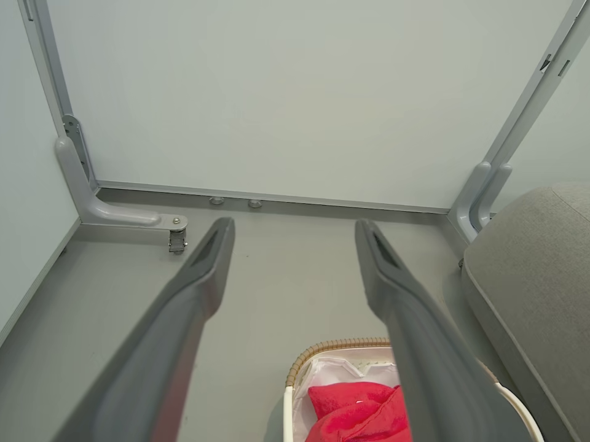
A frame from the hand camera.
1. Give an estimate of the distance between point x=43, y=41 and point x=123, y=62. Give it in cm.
12.6 centimeters.
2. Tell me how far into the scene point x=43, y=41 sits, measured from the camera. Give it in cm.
48.9 centimeters.
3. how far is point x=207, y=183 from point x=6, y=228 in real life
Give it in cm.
39.7 centimeters.
